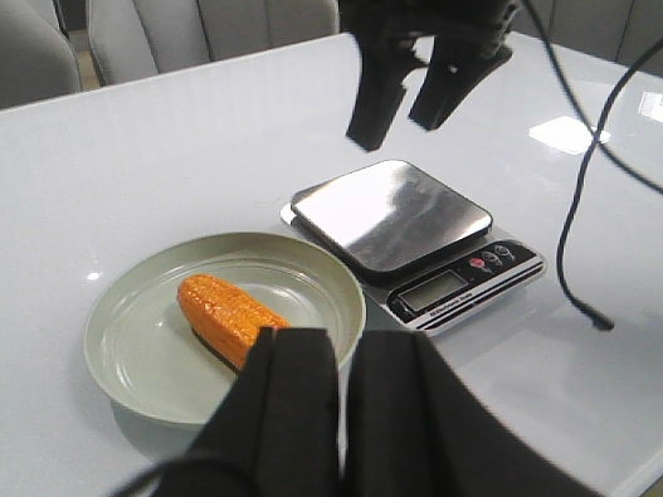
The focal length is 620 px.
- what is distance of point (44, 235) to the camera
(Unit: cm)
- 58.4 centimetres
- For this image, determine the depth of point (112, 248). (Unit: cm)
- 56.7 centimetres
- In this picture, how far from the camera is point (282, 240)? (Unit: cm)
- 52.1 centimetres
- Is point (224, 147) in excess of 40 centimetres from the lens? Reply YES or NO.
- YES
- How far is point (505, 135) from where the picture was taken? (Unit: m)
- 0.737 metres
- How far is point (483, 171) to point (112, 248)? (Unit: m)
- 0.387 metres
